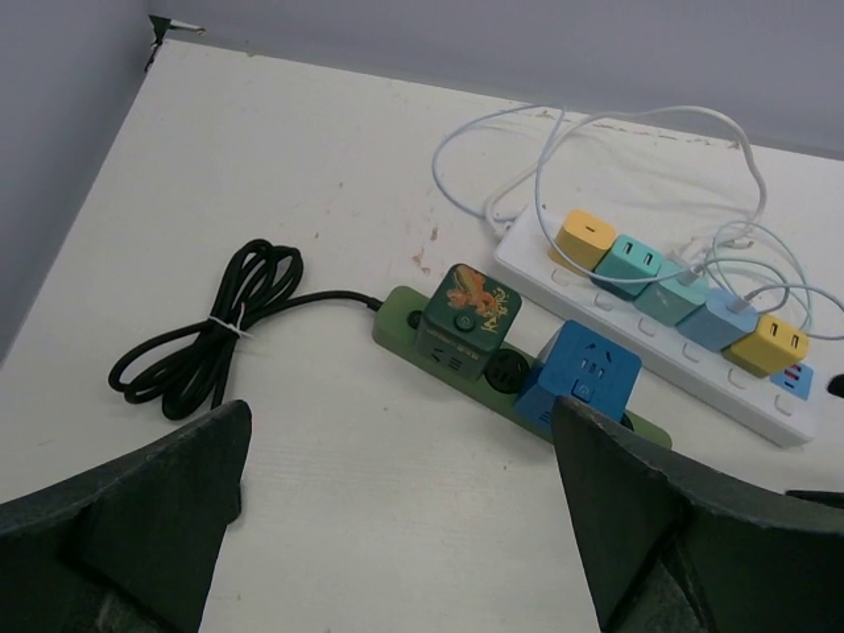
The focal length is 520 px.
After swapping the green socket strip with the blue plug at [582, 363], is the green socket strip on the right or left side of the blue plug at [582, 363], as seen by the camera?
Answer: Right
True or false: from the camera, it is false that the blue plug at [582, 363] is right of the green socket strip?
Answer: False
